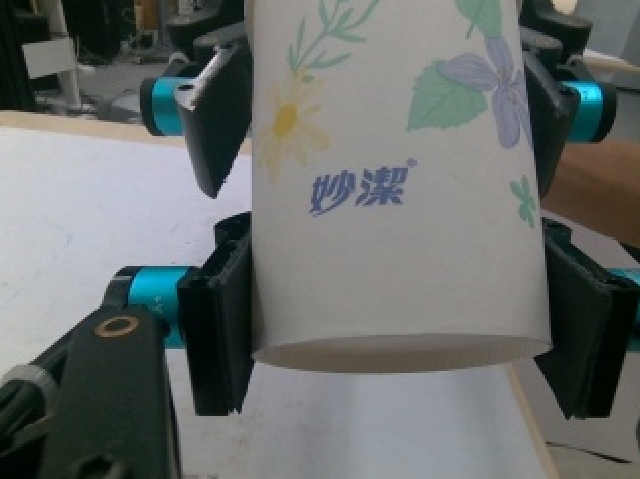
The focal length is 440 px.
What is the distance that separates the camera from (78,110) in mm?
2322

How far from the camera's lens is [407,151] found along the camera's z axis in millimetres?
64

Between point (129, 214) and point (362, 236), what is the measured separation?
35.2 centimetres

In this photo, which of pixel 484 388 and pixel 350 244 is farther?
pixel 484 388

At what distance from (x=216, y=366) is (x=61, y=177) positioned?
421mm

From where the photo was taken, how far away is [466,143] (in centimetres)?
6.4

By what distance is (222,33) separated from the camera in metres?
0.137

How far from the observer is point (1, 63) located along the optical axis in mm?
1144

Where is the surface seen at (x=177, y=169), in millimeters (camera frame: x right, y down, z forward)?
(-147, -73, 467)

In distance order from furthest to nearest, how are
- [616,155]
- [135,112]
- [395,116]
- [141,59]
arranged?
[141,59] → [135,112] → [616,155] → [395,116]

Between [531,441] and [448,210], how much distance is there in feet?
0.674

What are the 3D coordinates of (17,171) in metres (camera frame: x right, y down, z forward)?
(-0.280, -0.063, 0.425)

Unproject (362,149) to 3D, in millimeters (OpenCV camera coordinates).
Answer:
(6, -13, 65)

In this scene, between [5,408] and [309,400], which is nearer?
[5,408]

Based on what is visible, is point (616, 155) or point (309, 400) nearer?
point (309, 400)

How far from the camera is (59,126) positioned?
0.546 metres

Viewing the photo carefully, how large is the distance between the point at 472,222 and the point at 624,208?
0.281 m

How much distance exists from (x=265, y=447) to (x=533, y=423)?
0.458ft

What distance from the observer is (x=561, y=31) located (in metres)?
0.132

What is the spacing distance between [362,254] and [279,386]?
7.36 inches

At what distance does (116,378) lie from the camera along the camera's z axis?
0.059 meters

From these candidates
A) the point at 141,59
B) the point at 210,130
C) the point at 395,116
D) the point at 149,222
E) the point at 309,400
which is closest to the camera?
the point at 395,116

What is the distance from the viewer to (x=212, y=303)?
0.071 m
